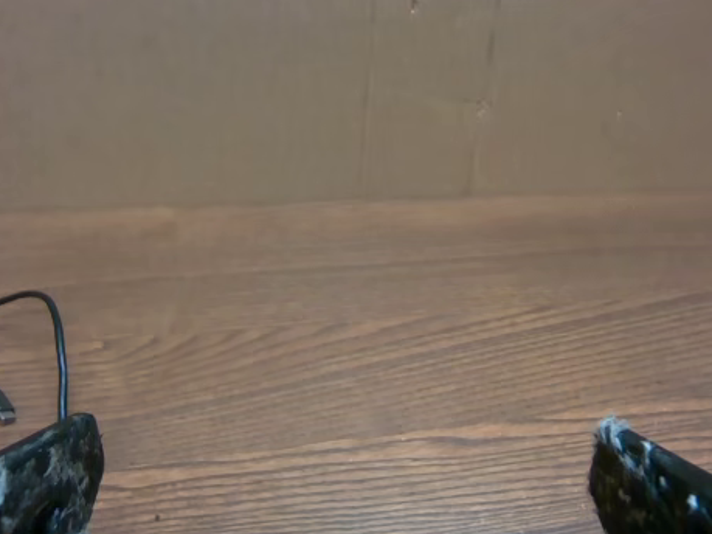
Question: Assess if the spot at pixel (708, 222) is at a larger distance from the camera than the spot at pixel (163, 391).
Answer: Yes

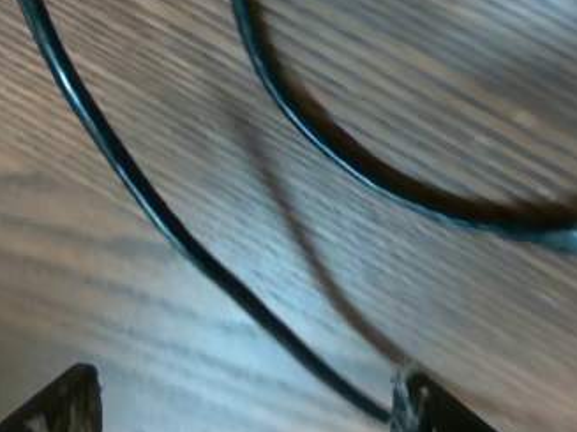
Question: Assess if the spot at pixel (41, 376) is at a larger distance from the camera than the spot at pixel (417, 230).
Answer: Yes

